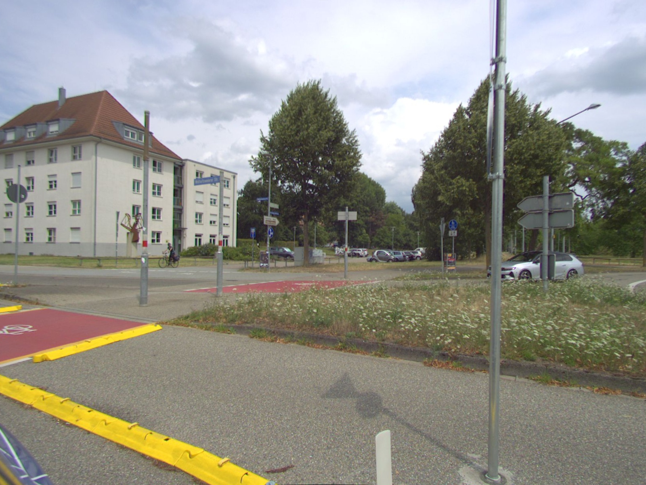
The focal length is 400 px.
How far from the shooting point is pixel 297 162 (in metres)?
27.4

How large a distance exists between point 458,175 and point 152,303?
20455 millimetres

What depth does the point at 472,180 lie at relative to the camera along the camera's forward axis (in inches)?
863

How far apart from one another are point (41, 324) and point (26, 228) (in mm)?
45993

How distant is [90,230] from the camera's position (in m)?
39.7

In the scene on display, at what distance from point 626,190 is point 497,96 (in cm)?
4083

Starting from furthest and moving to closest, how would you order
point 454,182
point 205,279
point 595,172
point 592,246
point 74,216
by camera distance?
point 592,246 → point 74,216 → point 595,172 → point 454,182 → point 205,279

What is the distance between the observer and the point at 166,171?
159 ft

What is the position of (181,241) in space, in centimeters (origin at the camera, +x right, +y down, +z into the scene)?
(-1814, -11, 5161)

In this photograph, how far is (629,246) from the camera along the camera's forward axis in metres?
71.5

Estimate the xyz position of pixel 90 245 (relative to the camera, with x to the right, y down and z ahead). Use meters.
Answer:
(-22.79, 0.31, 39.64)

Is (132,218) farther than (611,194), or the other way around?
(132,218)

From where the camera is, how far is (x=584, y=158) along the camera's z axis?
118 feet

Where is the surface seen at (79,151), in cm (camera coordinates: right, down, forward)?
(-2460, -893, 4086)

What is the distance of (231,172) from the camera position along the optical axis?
59.9 meters

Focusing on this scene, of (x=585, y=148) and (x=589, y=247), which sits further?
(x=589, y=247)

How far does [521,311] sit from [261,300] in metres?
5.38

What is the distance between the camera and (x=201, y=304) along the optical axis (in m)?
9.71

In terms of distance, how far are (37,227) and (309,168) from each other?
110 feet

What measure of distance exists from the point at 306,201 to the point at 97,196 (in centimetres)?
2562

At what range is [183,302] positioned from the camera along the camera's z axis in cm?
994

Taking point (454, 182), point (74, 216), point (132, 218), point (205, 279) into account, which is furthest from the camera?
point (132, 218)

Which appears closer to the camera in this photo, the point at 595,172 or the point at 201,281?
the point at 201,281
